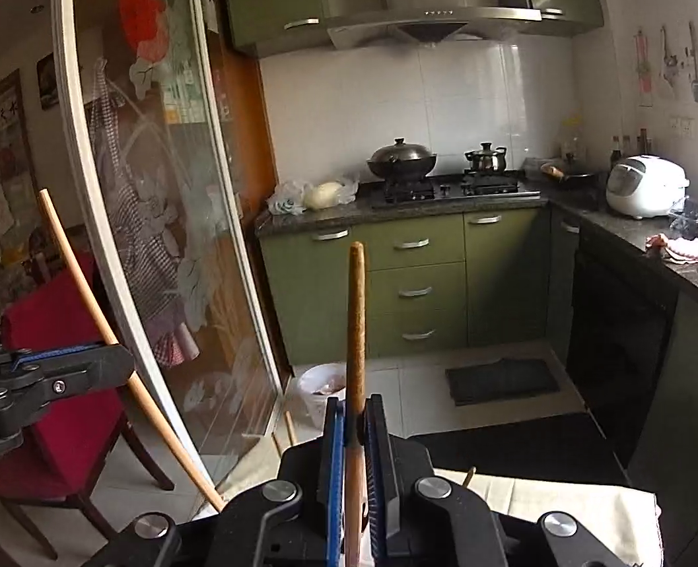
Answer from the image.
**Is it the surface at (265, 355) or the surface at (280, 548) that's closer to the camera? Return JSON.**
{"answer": "surface at (280, 548)"}

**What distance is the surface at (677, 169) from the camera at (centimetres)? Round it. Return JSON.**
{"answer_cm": 108}

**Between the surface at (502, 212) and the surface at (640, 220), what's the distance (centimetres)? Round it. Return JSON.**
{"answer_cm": 60}

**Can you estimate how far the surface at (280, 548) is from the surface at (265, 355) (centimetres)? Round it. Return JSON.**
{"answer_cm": 173}

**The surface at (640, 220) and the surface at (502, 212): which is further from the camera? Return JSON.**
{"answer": "surface at (502, 212)"}

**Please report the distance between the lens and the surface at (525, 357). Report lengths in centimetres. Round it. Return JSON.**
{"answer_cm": 183}

